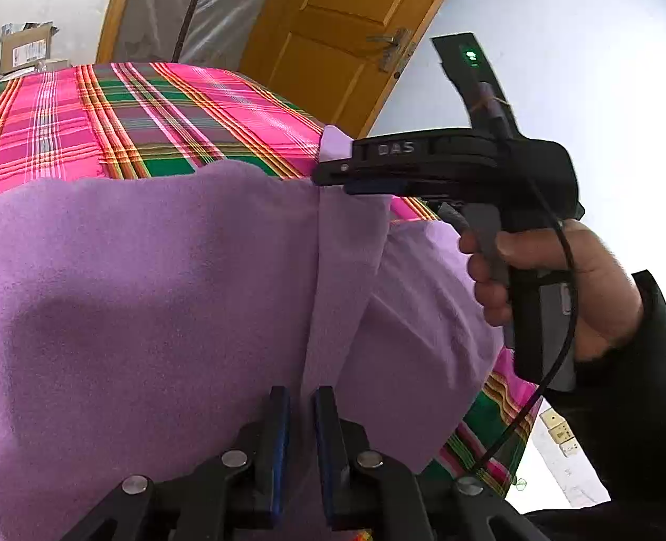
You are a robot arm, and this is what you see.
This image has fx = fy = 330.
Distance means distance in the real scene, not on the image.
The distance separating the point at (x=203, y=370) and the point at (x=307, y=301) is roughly 6.8 cm.
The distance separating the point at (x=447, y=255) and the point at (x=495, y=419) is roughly 16.1 cm.
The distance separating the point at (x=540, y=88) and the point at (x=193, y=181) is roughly 117.9 cm.
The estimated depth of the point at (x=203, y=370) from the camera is 11.6 cm.
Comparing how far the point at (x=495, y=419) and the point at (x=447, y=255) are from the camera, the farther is the point at (x=447, y=255).
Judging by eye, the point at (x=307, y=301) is 16.7 cm from the camera.
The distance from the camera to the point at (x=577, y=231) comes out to 13.3 cm.
